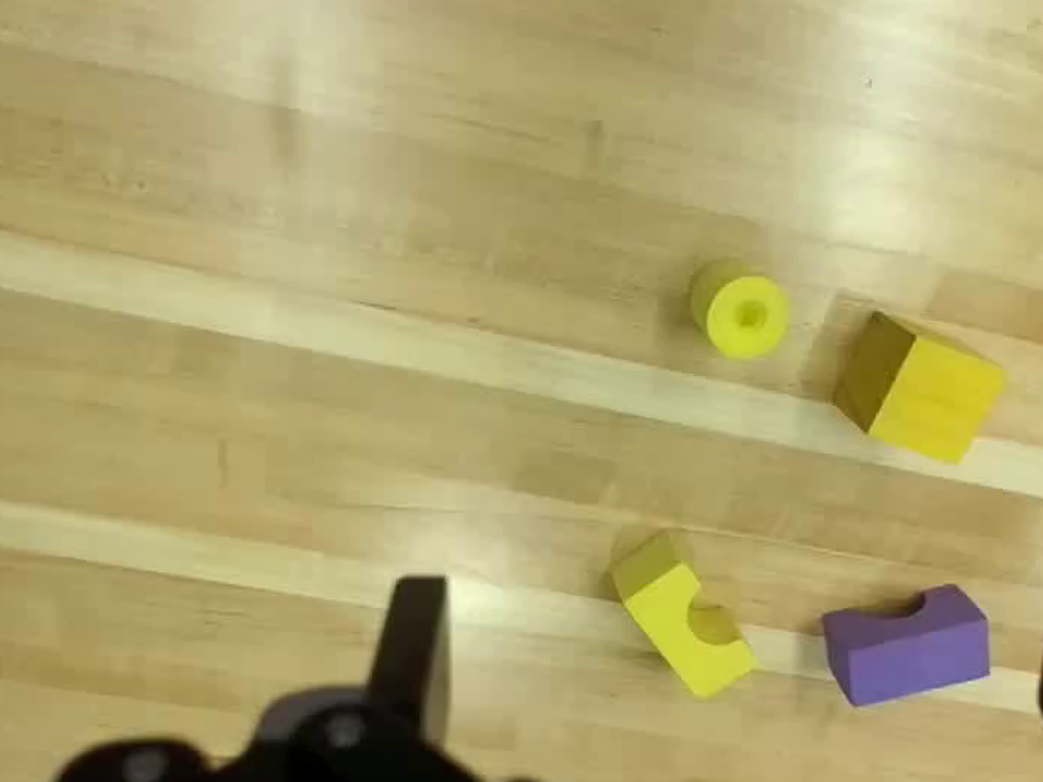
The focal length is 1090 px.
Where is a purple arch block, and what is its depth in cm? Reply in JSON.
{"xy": [897, 654], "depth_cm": 57.1}
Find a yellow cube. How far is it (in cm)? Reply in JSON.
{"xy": [917, 391], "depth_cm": 49.7}
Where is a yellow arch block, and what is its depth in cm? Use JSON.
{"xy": [692, 629], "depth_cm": 55.3}
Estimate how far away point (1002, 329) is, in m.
0.543
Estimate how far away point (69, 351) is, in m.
0.502
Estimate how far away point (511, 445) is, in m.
0.542
